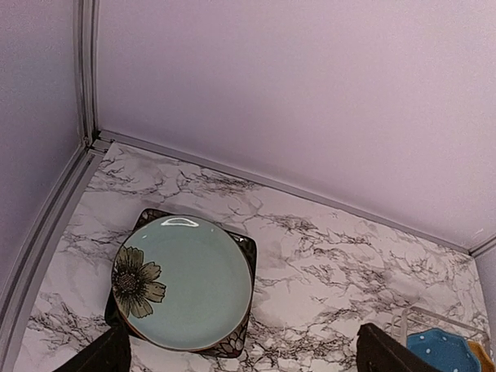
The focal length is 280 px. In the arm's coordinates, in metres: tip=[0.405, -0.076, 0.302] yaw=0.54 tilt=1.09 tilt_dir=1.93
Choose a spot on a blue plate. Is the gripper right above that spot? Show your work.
Blue plate: at (442, 350)
Spot straight below the gripper: (172, 366)
Offset right in the picture ~ 0.374 m
Offset up in the picture ~ -0.019 m (as if seen from straight overhead; perspective puts the point's pixel above the landing spot)
Picture right, in the arm's axes = (cos(yaw), sin(yaw)) = (cos(0.54), sin(0.54)) = (0.858, 0.514)
Picture up, in the arm's axes = (-sin(yaw), cos(yaw)) = (-0.514, 0.858)
Move = offset right * picture right + offset up * picture up = 0.374 * (0.858, 0.514) + (-0.019) * (-0.514, 0.858) = (0.331, 0.176) m
New position = tip + move = (0.405, -0.076) + (0.331, 0.176) = (0.736, 0.100) m
Distance to move = sqrt(0.331**2 + 0.176**2) = 0.375 m
Lined up (within 0.02 m)? 0.375 >= 0.02, so no
